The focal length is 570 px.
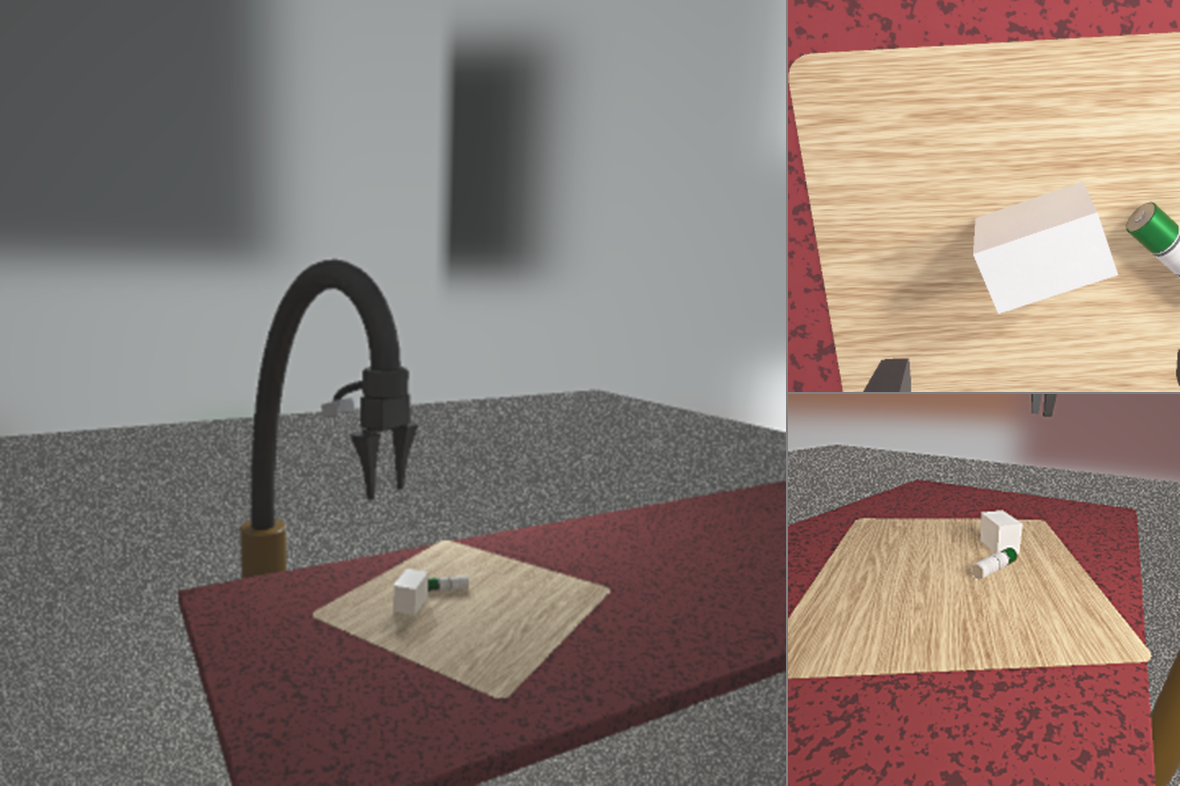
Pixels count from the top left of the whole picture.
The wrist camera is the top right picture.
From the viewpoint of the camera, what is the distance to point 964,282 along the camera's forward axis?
32.9 cm

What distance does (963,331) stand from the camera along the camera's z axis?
13.42 inches

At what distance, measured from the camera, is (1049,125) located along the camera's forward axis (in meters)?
0.295

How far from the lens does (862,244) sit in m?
0.321

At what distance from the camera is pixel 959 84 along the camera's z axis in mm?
287

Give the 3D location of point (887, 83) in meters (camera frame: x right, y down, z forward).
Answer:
(-0.049, -0.058, 0.288)

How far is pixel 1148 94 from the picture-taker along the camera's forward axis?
288 millimetres

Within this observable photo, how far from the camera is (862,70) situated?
0.286 metres

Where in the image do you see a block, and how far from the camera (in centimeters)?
[1041, 248], 27.2 centimeters

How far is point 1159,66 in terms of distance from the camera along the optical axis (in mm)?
283
